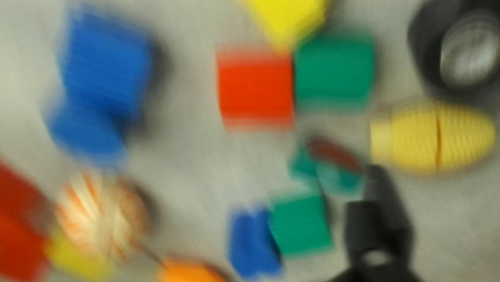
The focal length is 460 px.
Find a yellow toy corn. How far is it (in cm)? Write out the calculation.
Location: (452, 137)
Edge pixels: (369, 131), (493, 146)
Apparent size = √((493 - 369)² + (146 - 131)²) = 125 px
Actual size ≈ 7.7 cm
Depth = focal length × actual size / apparent size = 460 × 7.7 / 125 = 28.3 cm
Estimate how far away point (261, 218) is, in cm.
34.5
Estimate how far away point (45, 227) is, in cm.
35.4
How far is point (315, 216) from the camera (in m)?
0.332
